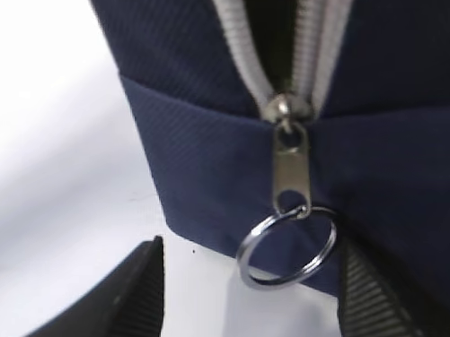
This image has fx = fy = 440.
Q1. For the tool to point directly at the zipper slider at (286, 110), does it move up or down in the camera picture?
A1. Up

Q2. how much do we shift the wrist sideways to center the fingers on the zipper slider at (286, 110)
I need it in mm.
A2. Right 7 millimetres

